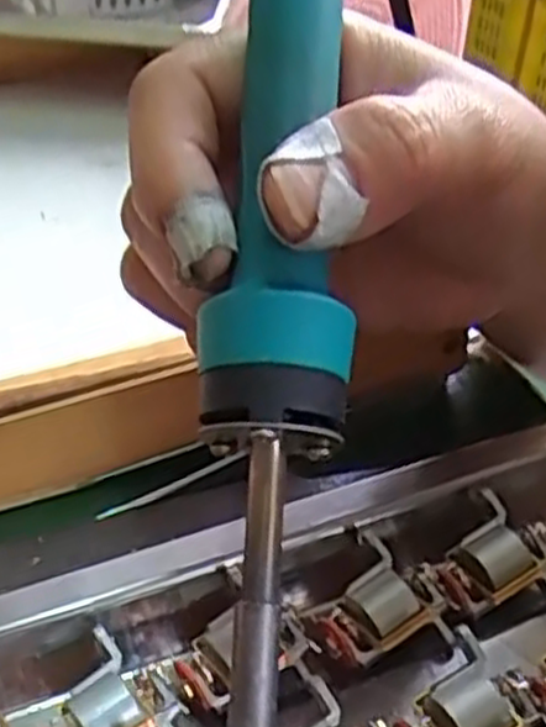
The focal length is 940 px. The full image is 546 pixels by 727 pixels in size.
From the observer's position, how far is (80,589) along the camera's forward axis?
0.224m

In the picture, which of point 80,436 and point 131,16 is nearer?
point 80,436

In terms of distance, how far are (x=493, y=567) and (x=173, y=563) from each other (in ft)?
0.268

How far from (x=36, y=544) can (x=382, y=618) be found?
0.310 feet

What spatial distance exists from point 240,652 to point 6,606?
0.086m

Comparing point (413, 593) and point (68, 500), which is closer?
point (413, 593)

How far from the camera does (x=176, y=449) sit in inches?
10.97

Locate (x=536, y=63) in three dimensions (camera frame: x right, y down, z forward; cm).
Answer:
(50.6, -57.1, 195.1)

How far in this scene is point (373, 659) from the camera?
0.226 m

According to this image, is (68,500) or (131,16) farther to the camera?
(131,16)

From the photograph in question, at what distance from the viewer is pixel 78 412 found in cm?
25.6

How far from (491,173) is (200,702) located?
13.1 cm

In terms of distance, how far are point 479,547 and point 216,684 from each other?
0.078 metres

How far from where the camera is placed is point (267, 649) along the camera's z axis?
0.517ft

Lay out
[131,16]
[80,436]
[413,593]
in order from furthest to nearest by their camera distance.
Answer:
[131,16] > [80,436] > [413,593]

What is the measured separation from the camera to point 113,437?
266mm

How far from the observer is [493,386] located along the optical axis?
1.061ft

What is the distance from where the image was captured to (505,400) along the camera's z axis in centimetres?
32.7

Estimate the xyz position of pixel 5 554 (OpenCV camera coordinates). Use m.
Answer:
(-0.071, 0.051, 0.244)

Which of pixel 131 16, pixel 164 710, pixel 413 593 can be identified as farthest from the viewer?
pixel 131 16

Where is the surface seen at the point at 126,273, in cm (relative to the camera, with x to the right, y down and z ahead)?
(-3.2, -1.9, 21.0)

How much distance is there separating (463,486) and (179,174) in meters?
0.129

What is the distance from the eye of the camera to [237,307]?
16.3cm
